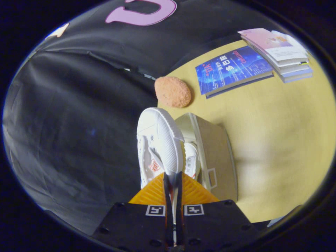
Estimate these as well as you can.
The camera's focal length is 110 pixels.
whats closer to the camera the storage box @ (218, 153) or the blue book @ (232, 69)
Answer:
the storage box
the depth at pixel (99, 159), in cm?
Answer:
about 49.1 centimetres
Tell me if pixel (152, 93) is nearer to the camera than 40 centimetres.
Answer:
no
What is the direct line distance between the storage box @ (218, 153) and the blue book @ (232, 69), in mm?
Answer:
about 304 millimetres
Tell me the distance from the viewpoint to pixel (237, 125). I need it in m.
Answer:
about 0.282 metres
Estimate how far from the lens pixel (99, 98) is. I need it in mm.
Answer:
about 543 millimetres
